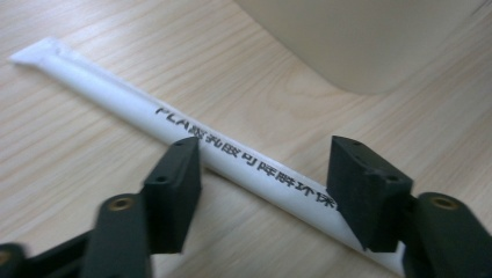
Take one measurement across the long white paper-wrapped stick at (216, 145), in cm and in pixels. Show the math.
Actual span ≈ 1.3 cm
Edges: (206, 165), (222, 135)
Apparent span = √((222 − 206)² + (165 − 135)²) = 34 px
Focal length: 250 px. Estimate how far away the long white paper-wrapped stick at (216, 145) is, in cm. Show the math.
Depth = focal length × actual span ÷ apparent span = 250 × 1.3 ÷ 34 = 9.6 cm
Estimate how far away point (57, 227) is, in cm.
10.1
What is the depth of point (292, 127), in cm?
12.2
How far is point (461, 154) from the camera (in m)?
0.118
